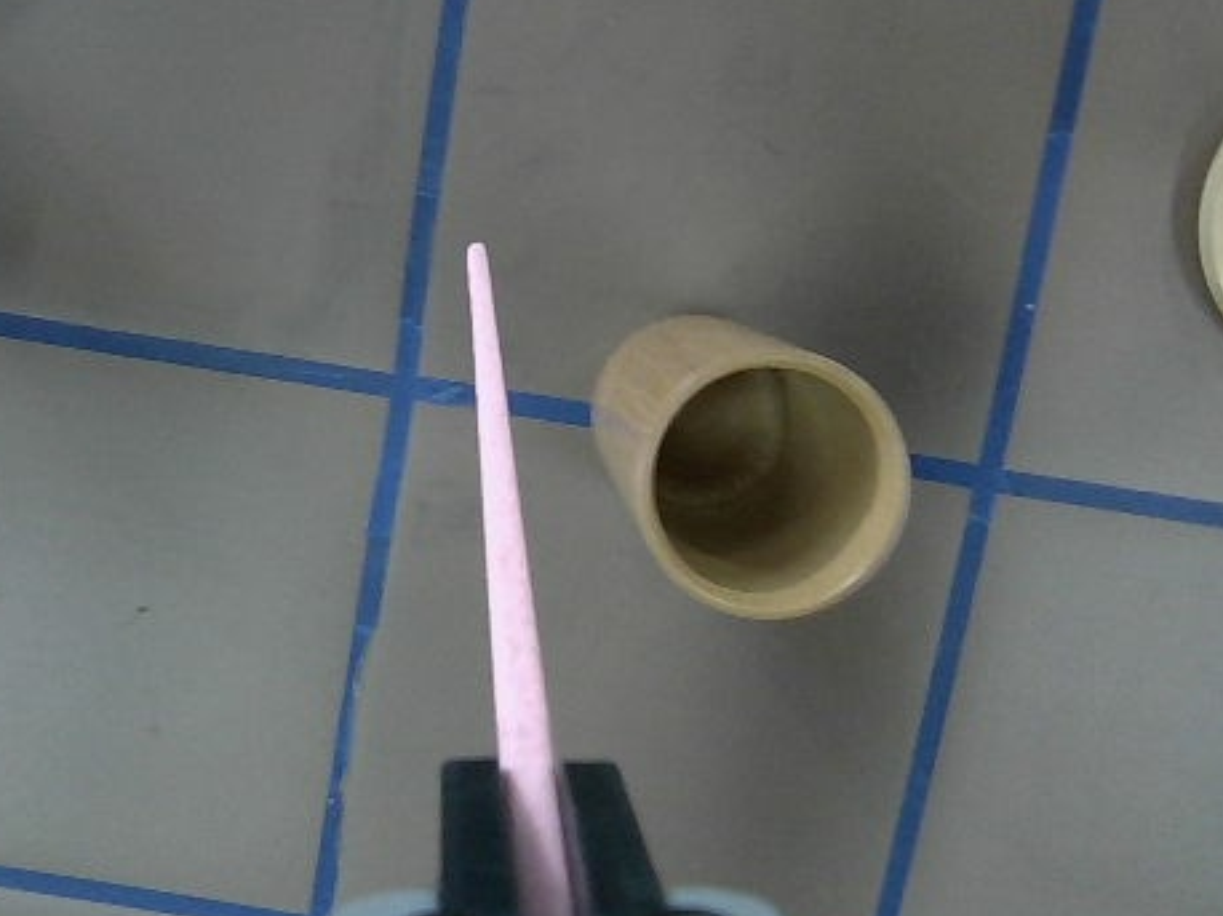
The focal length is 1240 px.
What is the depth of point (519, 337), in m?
0.493
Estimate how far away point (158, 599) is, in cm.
51.3
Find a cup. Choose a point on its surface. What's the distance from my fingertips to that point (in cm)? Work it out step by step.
Where the fingertips would meet: pixel (529, 837), depth ~ 16.0 cm
Cup: pixel (757, 463), depth ~ 48.3 cm
Ahead = object depth - fingertip depth = 48.3 - 16.0 = 32.3 cm
Right of the fingertips ~ 11.2 cm
Down from the fingertips ~ -2.9 cm
Distance = sqrt(ahead**2 + right**2 + down**2) = sqrt(32.3**2 + 11.2**2 + (-2.9)**2) = 34.3 cm
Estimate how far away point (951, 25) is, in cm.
47.0
